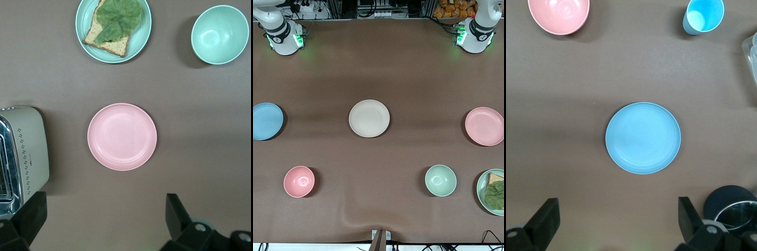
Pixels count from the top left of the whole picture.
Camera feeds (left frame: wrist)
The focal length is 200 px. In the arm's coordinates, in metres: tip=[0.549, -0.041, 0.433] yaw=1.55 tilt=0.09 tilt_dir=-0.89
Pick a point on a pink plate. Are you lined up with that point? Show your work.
Pink plate: pixel (122, 136)
Going straight down, the gripper lands at: (126, 127)
Error right in the picture ≈ -0.011 m
Error up in the picture ≈ -0.028 m
Picture right, in the arm's axes = (cos(yaw), sin(yaw)) = (cos(1.55), sin(1.55)) = (0.021, 1.000)
Picture up, in the arm's axes = (-sin(yaw), cos(yaw)) = (-1.000, 0.021)
Move = error right * picture right + error up * picture up = -0.011 * (0.021, 1.000) + (-0.028) * (-1.000, 0.021) = (0.028, -0.012) m
Target = tip + move = (0.549, -0.041) + (0.028, -0.012) = (0.577, -0.053) m
Distance to move = sqrt(0.028^2 + (-0.012)^2) = 0.030 m
Lined up (within 0.02 m)? 0.030 >= 0.02, so no
